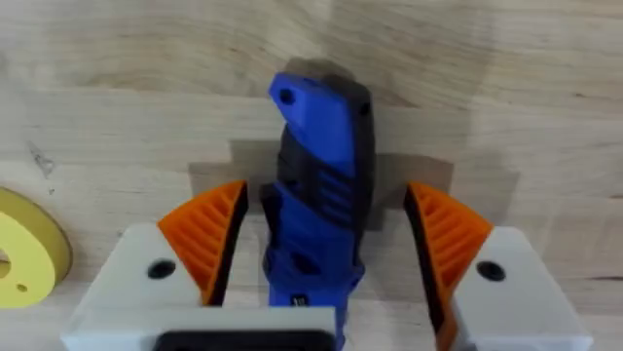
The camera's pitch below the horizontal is 61°.
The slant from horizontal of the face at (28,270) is 2°.
